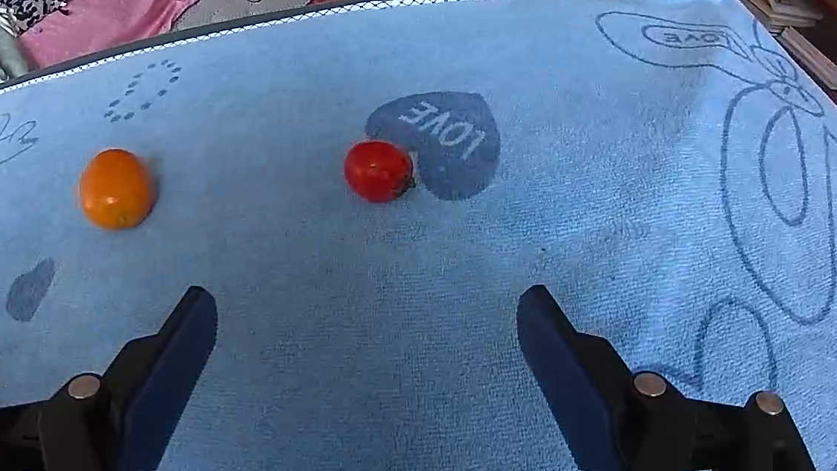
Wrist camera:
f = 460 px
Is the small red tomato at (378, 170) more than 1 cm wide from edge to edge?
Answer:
yep
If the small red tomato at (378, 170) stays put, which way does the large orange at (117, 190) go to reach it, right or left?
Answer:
right
